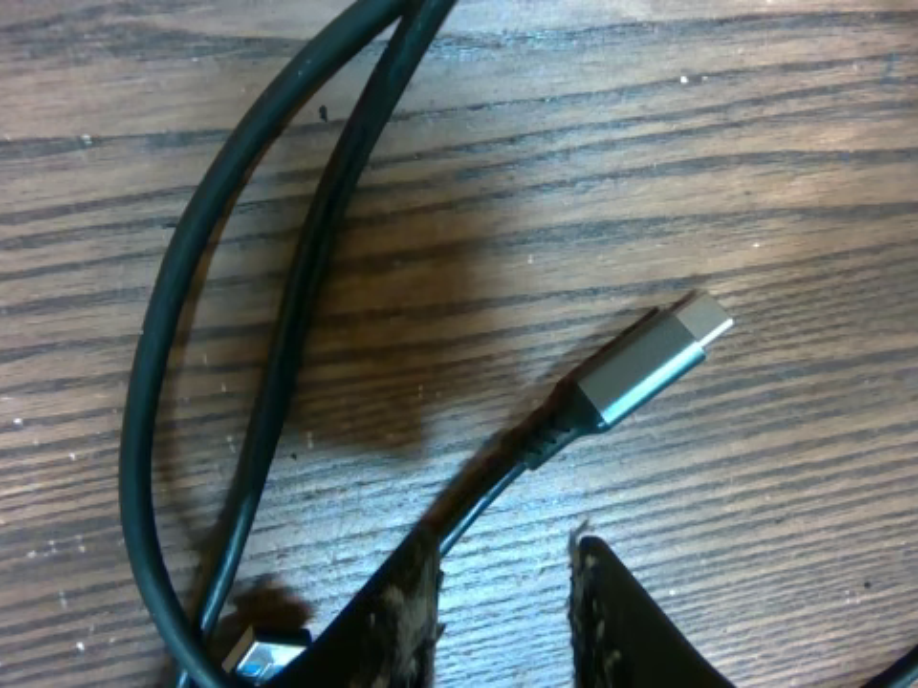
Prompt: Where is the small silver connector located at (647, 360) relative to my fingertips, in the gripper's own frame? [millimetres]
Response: Shift 23 millimetres right, 23 millimetres up and 23 millimetres forward.

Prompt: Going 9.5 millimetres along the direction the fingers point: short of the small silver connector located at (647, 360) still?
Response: yes

